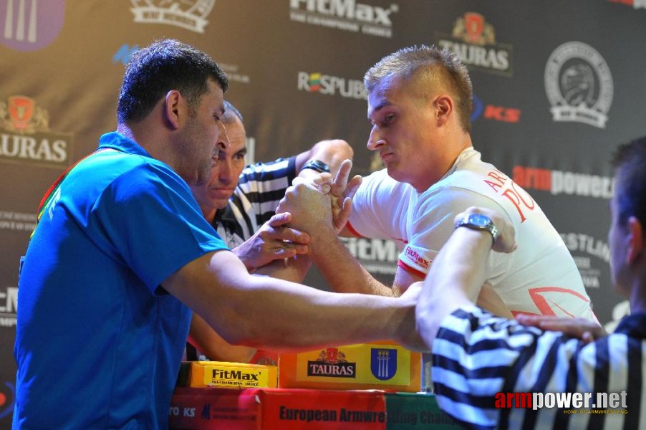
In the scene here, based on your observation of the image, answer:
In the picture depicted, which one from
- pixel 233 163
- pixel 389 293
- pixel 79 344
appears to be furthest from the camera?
pixel 233 163

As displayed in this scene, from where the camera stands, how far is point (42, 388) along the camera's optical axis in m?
1.34

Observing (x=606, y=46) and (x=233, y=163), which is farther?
(x=606, y=46)

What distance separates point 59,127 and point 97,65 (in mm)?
332

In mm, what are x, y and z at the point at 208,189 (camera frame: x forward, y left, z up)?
(2668, 424, 94)

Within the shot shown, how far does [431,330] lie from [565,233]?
130 inches

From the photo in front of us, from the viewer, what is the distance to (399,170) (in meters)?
2.17

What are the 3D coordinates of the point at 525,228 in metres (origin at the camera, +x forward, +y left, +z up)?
(1.88, -0.53, -0.04)

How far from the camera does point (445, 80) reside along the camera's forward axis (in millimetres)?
2250

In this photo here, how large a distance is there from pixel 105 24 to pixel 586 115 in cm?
281

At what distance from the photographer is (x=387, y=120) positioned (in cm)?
219

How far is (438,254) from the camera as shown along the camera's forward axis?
1.15 meters

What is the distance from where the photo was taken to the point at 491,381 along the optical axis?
0.94 meters

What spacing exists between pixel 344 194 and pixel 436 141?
324 millimetres

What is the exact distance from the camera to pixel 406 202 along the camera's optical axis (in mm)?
2318

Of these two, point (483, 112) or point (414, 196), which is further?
point (483, 112)

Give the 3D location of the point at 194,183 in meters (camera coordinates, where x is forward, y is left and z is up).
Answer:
(1.74, 0.31, 0.08)

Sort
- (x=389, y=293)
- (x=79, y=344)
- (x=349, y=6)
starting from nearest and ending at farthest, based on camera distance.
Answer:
(x=79, y=344), (x=389, y=293), (x=349, y=6)

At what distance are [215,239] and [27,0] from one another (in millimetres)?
2355

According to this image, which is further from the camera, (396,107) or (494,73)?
(494,73)

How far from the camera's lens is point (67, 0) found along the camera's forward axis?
324 centimetres

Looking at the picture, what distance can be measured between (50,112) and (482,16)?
7.89ft

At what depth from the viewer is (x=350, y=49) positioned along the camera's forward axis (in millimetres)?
3762
